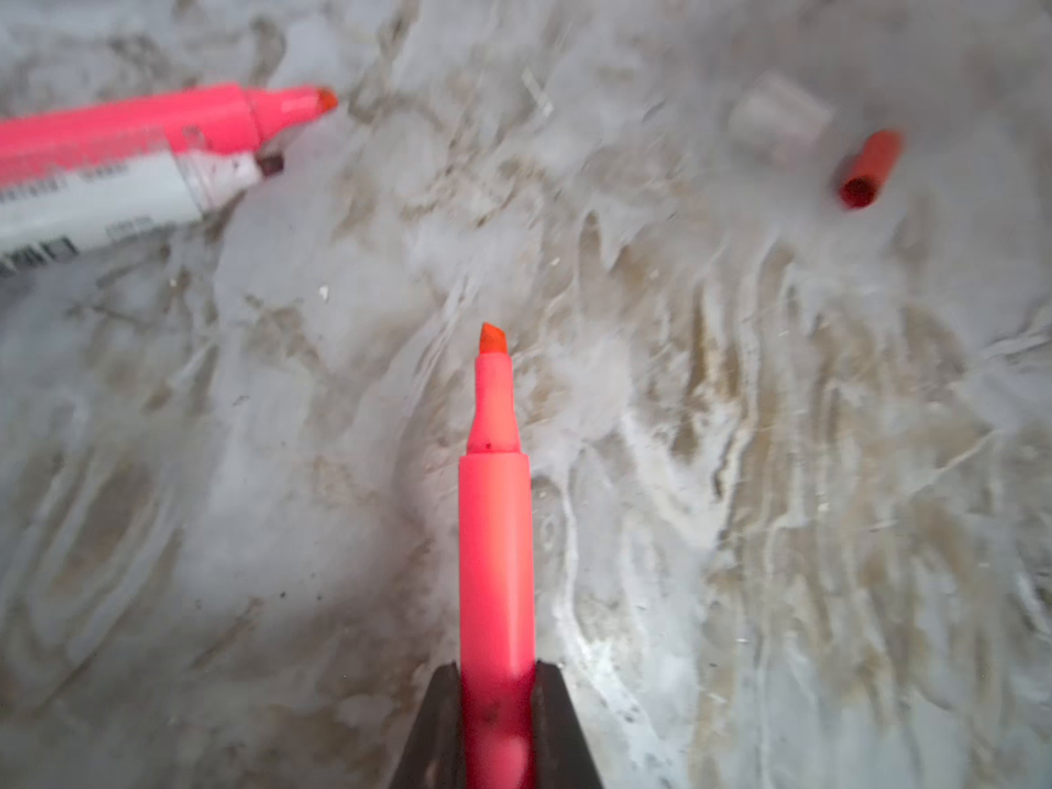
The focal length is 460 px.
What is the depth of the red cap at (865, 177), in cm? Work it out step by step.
Physical span ≈ 4.1 cm
Edge pixels: (849, 207), (893, 130)
Apparent span = sqrt((893 - 849)^2 + (207 - 130)^2) = 89 px
Depth = focal length * physical span / apparent span = 460 * 4.1 / 89 = 21.2 cm
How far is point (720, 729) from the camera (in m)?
0.144
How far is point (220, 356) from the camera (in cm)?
11.9
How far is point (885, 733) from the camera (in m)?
0.164
